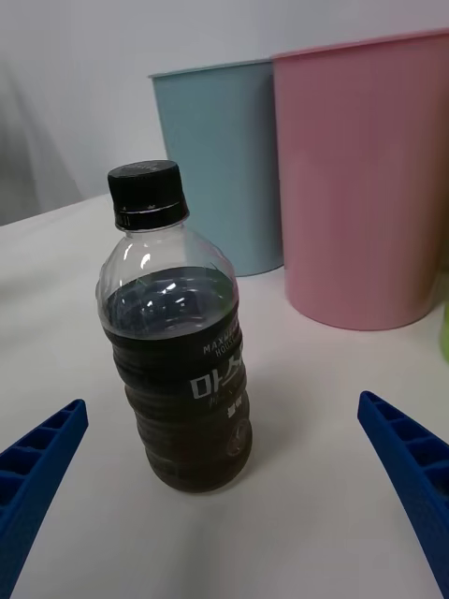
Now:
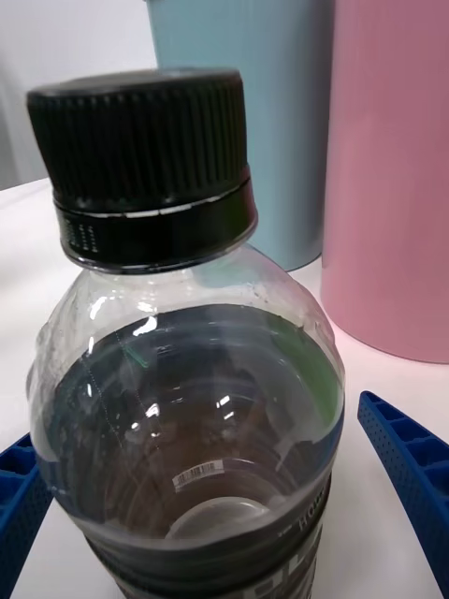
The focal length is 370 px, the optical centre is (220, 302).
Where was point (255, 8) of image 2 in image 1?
[225, 88]
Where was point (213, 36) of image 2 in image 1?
[198, 105]
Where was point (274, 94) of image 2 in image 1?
[242, 142]
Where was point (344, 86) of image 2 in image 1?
[282, 140]
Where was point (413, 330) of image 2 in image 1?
[344, 307]
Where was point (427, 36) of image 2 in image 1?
[319, 115]
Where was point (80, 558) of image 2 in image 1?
[108, 447]
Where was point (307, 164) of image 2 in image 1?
[271, 190]
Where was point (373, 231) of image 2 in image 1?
[309, 236]
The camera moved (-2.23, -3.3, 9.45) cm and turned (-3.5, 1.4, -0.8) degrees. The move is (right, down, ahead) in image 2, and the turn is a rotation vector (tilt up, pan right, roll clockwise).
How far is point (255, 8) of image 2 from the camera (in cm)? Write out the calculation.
Match in image 1: (225, 88)
Lens distortion: too large to triangulate
Depth ~ 22.7 cm
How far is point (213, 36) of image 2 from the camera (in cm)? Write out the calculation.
Match in image 1: (198, 105)
Lens distortion: too large to triangulate
Depth ~ 24.0 cm
